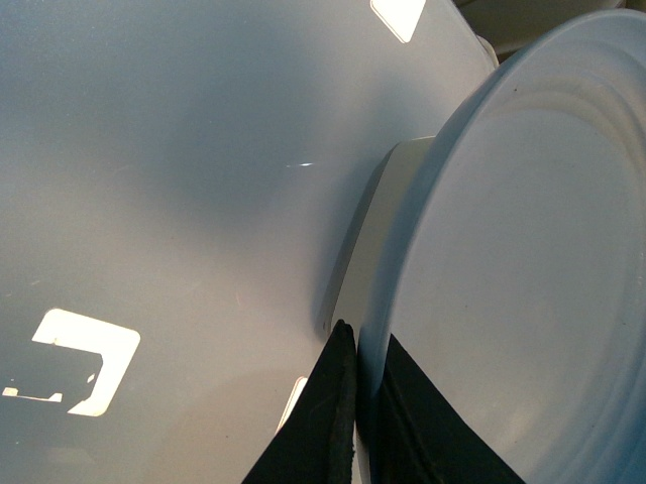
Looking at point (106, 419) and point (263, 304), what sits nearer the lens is point (106, 419).
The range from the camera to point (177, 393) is 33 centimeters.
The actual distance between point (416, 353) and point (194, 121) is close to 28 centimeters.
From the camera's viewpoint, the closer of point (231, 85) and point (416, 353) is point (416, 353).
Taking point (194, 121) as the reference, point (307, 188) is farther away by 7 centimeters.
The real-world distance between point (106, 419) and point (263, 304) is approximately 15 centimeters.
